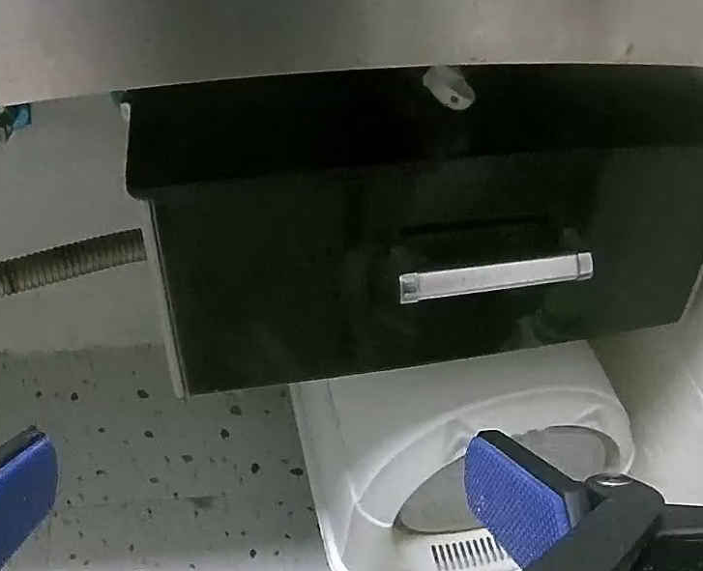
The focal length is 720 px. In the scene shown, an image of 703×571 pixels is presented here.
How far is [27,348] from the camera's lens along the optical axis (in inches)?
46.21

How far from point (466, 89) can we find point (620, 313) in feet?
0.899

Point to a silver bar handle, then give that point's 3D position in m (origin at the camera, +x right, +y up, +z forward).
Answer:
(496,275), at (0.111, 0.007, 0.537)

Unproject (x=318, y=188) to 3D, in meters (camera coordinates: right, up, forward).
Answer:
(-0.022, 0.064, 0.474)

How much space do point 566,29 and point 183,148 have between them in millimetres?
264

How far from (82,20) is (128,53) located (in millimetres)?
27

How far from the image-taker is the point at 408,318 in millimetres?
575

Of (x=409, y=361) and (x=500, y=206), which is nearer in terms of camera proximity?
(x=500, y=206)

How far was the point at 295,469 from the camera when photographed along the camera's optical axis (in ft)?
3.352

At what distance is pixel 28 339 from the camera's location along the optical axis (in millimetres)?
1159

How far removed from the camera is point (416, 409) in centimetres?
70.1

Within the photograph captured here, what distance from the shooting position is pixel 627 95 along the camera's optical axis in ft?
1.867

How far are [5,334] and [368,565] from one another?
29.54 inches

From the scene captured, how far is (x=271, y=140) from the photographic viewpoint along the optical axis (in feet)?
1.590

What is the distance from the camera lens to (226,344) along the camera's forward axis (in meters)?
0.546

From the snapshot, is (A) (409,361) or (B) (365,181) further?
(A) (409,361)

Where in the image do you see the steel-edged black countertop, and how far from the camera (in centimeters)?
[265,4], 29.9 centimeters

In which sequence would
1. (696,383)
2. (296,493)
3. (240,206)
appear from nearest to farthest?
(240,206)
(696,383)
(296,493)

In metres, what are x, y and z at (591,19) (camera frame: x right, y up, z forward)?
(0.129, 0.138, 0.344)
